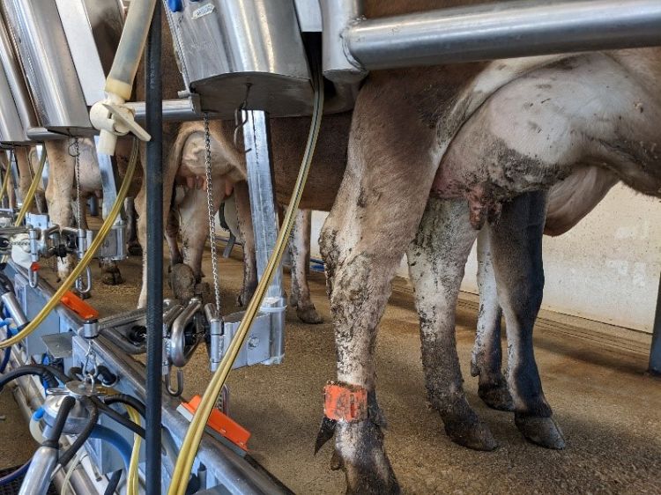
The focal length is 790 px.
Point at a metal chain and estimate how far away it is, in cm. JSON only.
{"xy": [211, 210], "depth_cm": 135.5}
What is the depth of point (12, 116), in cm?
276.5
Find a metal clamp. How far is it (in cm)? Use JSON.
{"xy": [181, 332], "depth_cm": 121.8}
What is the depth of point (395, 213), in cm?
142.0
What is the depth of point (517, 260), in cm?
173.3
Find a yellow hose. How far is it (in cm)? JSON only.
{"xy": [31, 190], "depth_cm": 238.8}
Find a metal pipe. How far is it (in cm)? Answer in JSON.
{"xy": [264, 221], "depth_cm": 133.1}
